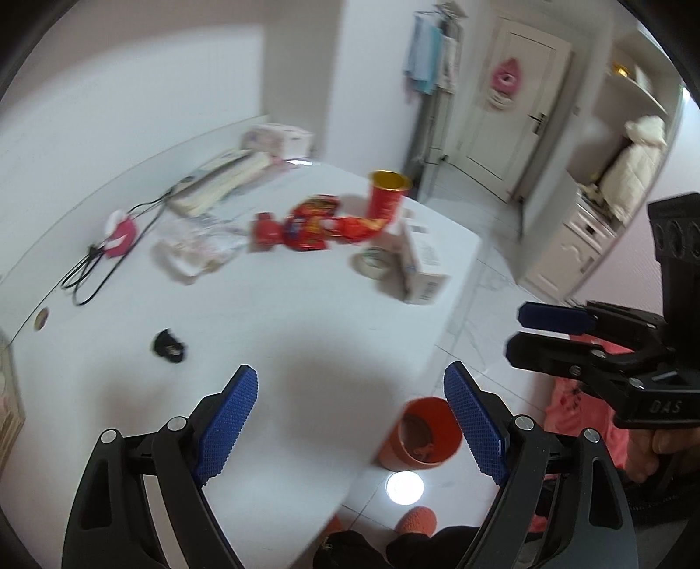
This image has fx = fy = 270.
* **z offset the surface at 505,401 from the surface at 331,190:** 0.533 metres
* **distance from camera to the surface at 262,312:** 0.319 metres
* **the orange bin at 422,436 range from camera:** 0.894 metres
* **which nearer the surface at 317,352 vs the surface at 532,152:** the surface at 317,352
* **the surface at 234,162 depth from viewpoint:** 0.448 metres
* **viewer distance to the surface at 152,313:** 0.290 metres
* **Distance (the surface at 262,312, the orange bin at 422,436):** 0.852 metres
